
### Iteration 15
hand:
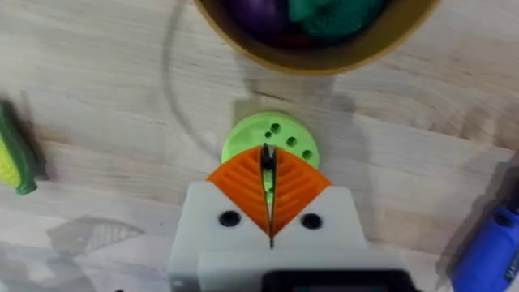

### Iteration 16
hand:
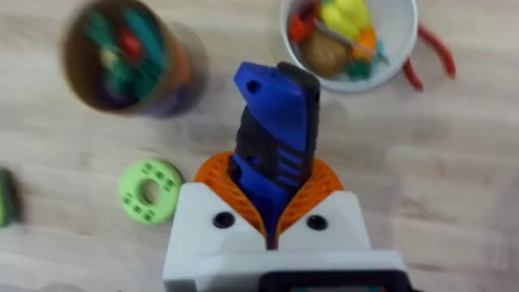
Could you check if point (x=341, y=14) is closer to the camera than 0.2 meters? No
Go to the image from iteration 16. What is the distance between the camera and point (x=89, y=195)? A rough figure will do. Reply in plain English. 0.45 meters or so.
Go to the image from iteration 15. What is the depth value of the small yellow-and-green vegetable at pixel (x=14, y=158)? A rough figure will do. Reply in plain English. About 0.26 meters.
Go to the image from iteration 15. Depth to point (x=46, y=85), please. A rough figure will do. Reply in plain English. I'd estimate 0.26 meters.
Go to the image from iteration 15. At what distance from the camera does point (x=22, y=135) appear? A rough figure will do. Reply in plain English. That's 0.28 meters.
